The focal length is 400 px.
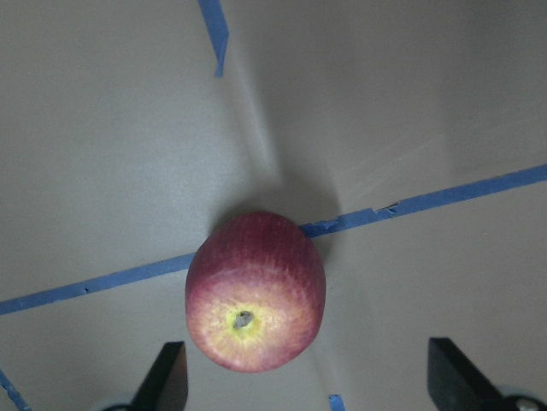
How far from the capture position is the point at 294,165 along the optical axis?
222mm

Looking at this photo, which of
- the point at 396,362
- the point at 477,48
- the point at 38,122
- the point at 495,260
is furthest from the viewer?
the point at 396,362

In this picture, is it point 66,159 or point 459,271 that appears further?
point 459,271

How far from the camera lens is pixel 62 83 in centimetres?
20.8

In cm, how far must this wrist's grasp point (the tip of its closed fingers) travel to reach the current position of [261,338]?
3.8

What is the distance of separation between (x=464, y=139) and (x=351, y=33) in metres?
0.082

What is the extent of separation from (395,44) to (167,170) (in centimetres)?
13.7

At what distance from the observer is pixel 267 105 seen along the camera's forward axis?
0.209 metres

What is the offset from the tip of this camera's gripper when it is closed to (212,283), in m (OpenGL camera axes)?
(-0.041, 0.021, -0.027)

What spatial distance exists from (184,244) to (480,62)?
191mm

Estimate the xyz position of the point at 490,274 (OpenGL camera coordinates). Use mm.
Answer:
(133, -43, -245)

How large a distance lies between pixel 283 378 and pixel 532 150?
0.216 m

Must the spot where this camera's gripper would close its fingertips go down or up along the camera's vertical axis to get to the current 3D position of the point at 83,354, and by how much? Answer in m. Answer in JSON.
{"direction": "down", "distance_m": 0.050}

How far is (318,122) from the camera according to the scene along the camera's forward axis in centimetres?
21.2

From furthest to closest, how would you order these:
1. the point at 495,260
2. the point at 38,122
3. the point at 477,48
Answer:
1. the point at 495,260
2. the point at 38,122
3. the point at 477,48

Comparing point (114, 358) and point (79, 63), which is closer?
point (79, 63)

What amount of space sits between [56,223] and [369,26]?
21.0 cm

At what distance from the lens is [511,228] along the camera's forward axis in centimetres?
23.2

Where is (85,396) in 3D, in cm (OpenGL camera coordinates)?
(-14.6, -14.6, -30.3)

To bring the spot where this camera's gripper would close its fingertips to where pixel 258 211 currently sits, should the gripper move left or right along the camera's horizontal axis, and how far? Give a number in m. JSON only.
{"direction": "left", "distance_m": 0.022}

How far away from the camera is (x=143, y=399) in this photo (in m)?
0.111

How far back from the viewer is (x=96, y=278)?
25.7cm

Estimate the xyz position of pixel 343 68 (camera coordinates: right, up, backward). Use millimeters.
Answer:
(34, 69, -200)

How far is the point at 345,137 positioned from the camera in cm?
21.4

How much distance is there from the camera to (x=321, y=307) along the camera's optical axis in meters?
0.201

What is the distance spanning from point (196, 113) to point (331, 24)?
82mm

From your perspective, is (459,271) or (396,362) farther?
(396,362)
